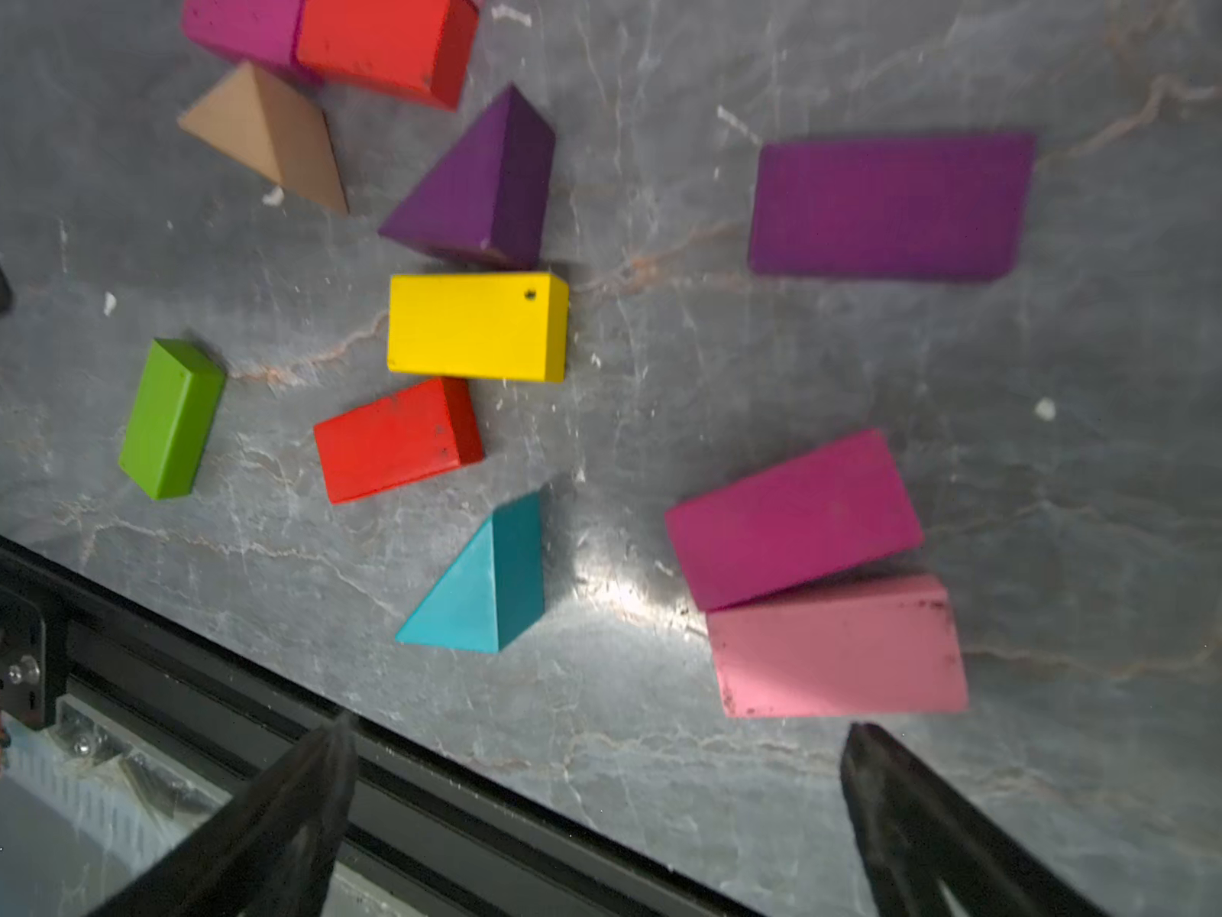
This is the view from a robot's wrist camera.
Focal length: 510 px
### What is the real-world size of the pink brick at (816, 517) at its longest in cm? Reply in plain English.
Around 6.0 cm, longest side.

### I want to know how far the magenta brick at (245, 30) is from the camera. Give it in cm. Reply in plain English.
The camera is 18.7 cm from the magenta brick at (245, 30).

